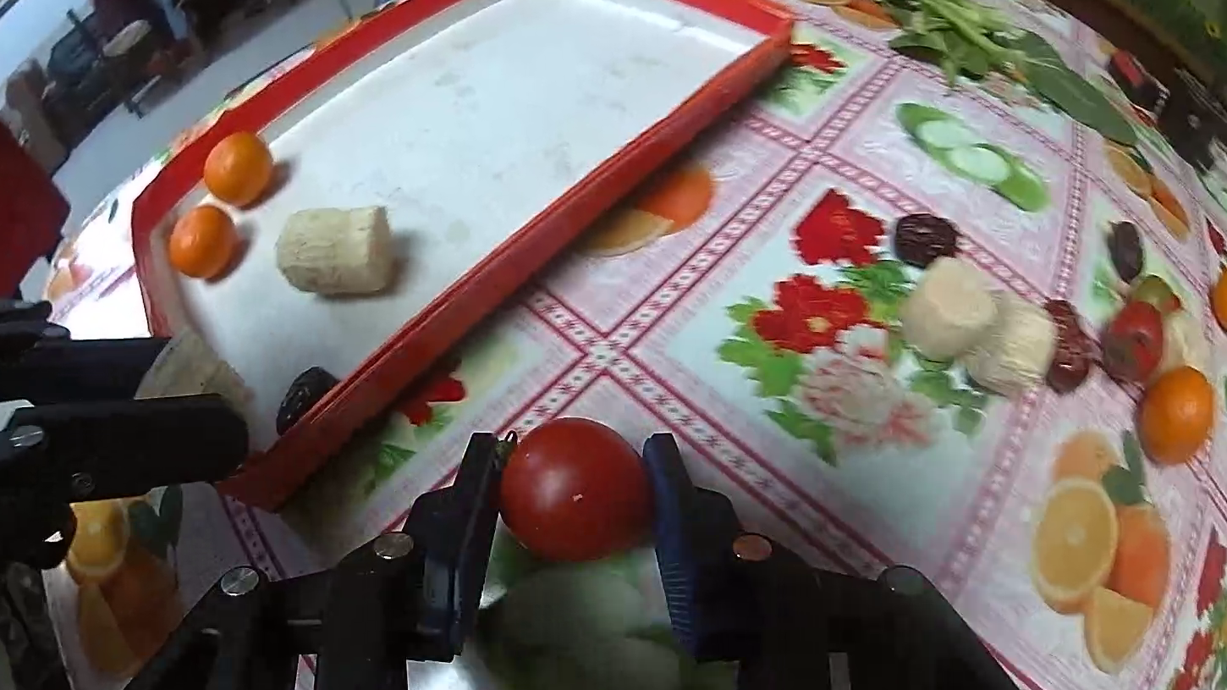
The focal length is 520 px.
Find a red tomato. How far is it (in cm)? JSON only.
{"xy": [571, 499], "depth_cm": 9.7}
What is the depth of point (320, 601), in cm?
6.7
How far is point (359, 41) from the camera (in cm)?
25.5
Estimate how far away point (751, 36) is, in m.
0.226
